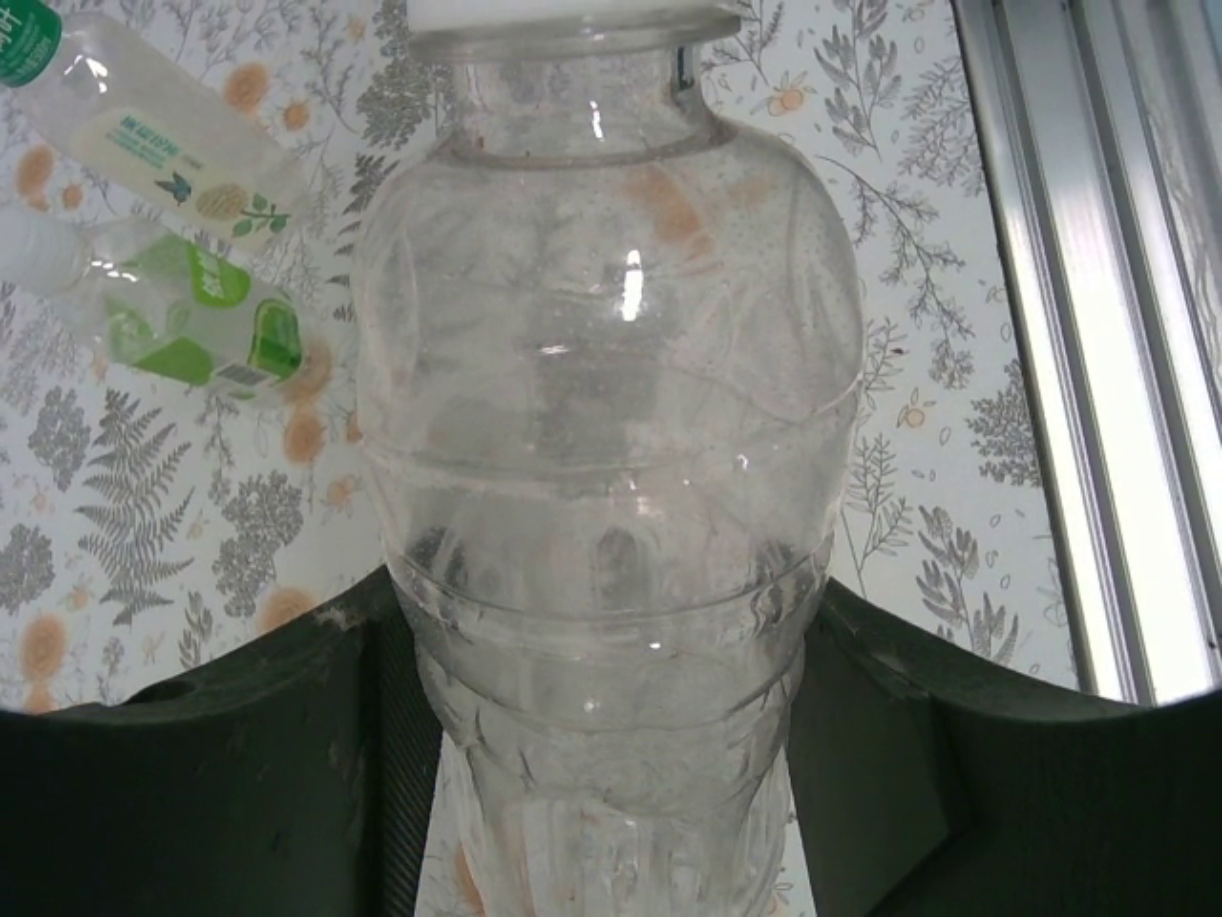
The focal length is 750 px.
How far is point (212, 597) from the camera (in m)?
0.434
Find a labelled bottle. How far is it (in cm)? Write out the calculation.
Position in the image: (167, 306)
Opposite edges: (113, 360), (178, 237)
Size in pixels = √((178 - 113)² + (360 - 237)²) = 139 px
Real size ≈ 6.5 cm
Depth = focal length · real size / size in pixels = 750 · 6.5 / 139 = 35.1 cm
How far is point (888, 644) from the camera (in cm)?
9.2
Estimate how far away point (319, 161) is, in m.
0.466
